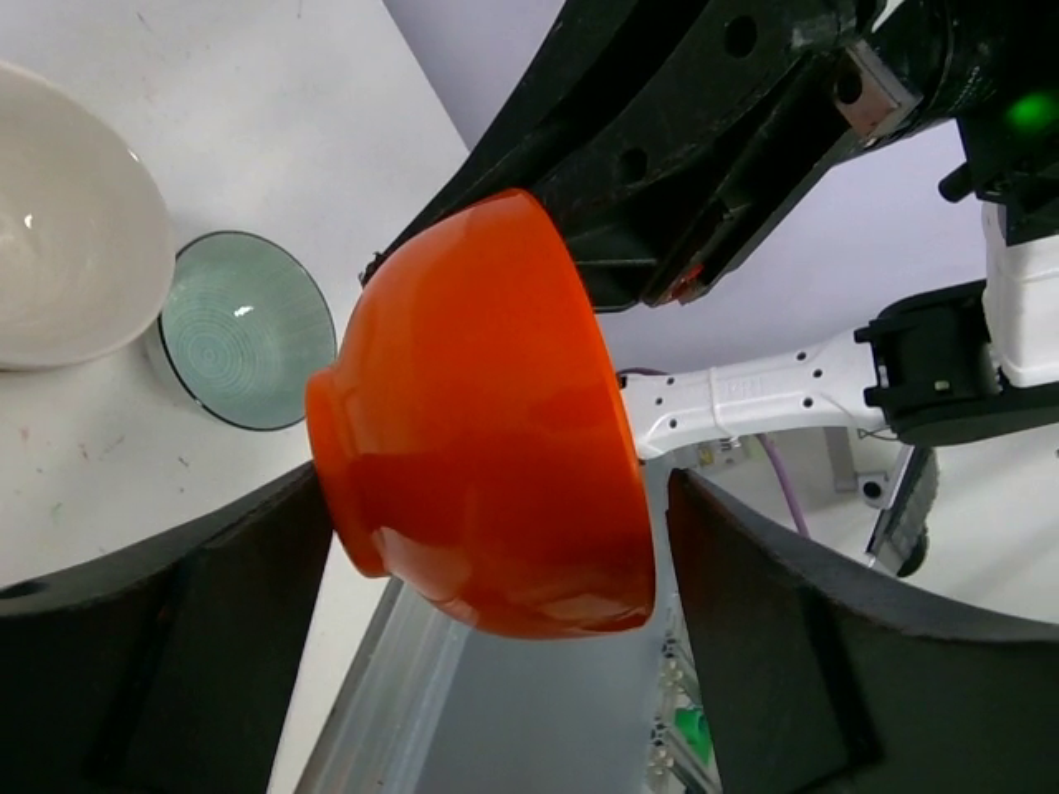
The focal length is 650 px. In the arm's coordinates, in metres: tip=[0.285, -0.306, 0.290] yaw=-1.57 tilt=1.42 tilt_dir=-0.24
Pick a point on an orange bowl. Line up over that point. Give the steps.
Orange bowl: pixel (480, 430)
Going straight down, the gripper lands at: (3, 567)
Offset right in the picture ≈ -0.031 m, after correcting for the viewing angle (in raw pixels, the point is right of the landing spot)
Offset up in the picture ≈ -0.002 m
Picture right, in the arm's axes = (cos(yaw), sin(yaw)) = (cos(-1.57), sin(-1.57)) = (0.001, -1.000)
Picture up, in the arm's axes = (-sin(yaw), cos(yaw)) = (1.000, 0.001)
Move = offset right × picture right + offset up × picture up = -0.031 × (0.001, -1.000) + (-0.002) × (1.000, 0.001) = (-0.002, 0.031) m
New position = tip + move = (0.285, -0.306) + (-0.002, 0.031) = (0.283, -0.275) m
Distance to move = √((-0.002)² + 0.031²) = 0.031 m
Lined up before moving (within 0.02 m)? 0.031 ≥ 0.02, so no
